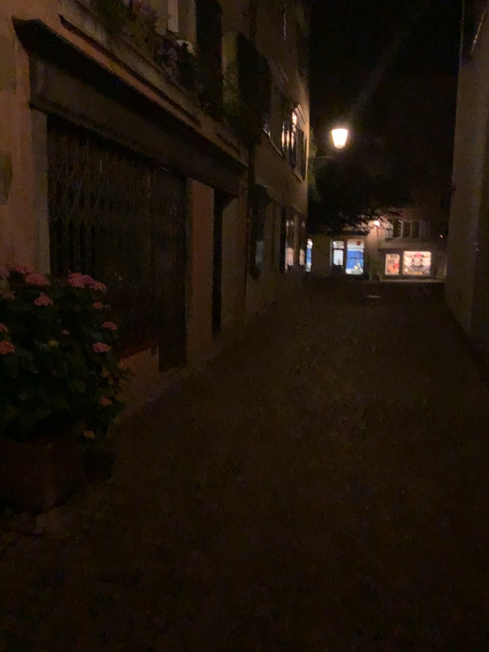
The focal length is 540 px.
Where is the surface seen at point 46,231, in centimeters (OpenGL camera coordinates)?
(-127, 56, -348)

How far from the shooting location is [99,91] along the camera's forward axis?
13.1 ft

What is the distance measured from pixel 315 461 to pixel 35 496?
5.97 feet

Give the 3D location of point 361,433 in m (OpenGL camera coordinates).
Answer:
(0.93, -0.90, -4.27)

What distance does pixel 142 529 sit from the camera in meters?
2.84

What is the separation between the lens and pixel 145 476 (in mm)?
3449

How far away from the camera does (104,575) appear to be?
8.10 feet

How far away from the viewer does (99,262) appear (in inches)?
169

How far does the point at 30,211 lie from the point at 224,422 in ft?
7.30

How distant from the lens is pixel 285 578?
97.2 inches

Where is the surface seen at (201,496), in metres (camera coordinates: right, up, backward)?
(-0.25, -1.06, -3.23)

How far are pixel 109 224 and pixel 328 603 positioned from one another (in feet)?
10.7

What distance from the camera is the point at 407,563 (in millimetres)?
2549

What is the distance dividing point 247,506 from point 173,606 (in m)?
0.91

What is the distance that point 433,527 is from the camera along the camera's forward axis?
2850 mm

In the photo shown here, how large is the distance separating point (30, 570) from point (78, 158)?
9.12 ft

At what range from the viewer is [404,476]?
3.48m

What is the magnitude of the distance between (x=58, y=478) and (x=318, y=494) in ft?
4.97
